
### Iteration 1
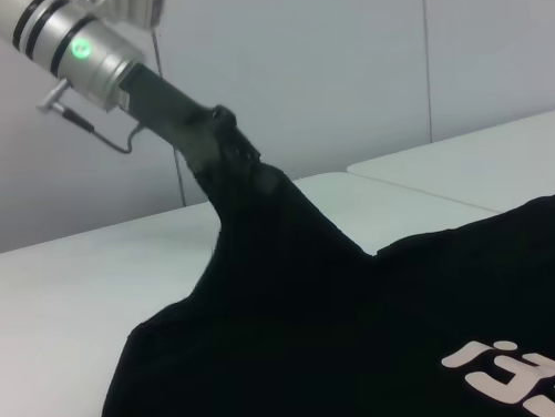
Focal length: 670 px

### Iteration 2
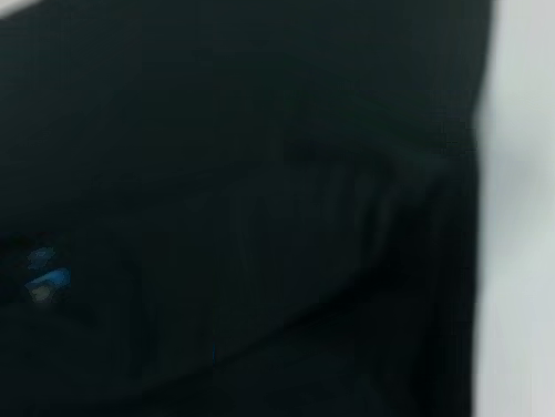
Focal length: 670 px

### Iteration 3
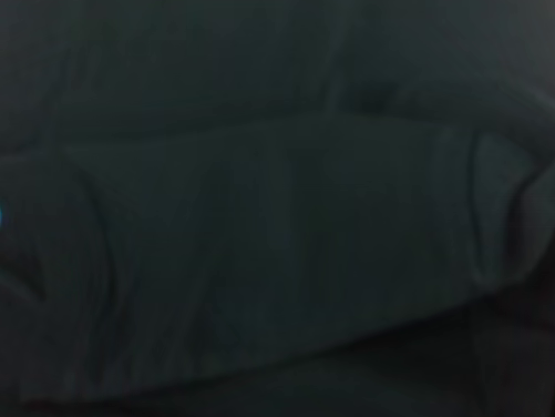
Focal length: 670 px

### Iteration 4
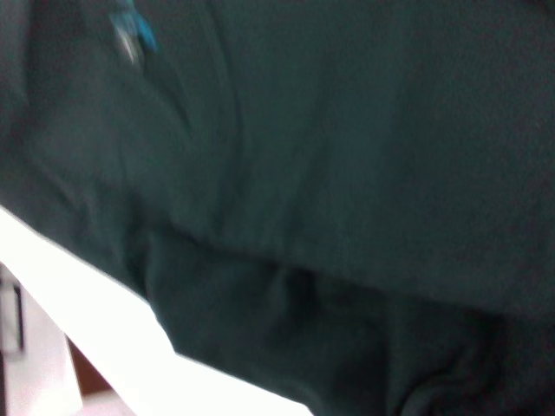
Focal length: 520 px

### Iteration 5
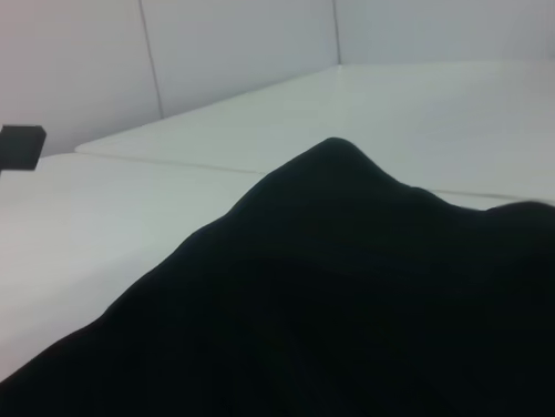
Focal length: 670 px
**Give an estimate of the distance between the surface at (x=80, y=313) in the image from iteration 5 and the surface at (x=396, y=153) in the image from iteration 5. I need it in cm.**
34.7 centimetres

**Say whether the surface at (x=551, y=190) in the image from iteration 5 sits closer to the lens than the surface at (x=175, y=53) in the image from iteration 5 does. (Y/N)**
Y

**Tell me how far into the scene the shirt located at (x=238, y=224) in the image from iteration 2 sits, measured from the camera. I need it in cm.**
37.9 centimetres

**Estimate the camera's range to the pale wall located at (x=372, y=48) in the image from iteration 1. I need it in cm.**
93.7 centimetres

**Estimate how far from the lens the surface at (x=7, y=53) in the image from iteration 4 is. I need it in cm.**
36.1 centimetres

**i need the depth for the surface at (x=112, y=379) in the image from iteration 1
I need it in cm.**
43.0 centimetres

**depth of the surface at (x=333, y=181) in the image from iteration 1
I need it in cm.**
84.7 centimetres

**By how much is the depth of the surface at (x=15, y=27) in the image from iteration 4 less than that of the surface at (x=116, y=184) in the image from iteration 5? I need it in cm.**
30.4 centimetres

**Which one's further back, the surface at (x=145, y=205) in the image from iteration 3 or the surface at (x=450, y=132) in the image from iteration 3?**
the surface at (x=145, y=205) in the image from iteration 3

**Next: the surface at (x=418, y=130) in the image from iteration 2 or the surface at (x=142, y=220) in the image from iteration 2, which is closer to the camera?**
the surface at (x=418, y=130) in the image from iteration 2

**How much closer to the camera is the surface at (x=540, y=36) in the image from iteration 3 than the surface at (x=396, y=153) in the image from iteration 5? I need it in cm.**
37.3 centimetres

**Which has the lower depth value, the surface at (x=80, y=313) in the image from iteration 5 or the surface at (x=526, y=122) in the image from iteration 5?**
the surface at (x=80, y=313) in the image from iteration 5

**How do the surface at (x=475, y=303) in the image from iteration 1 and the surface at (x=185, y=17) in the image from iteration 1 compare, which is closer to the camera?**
the surface at (x=475, y=303) in the image from iteration 1

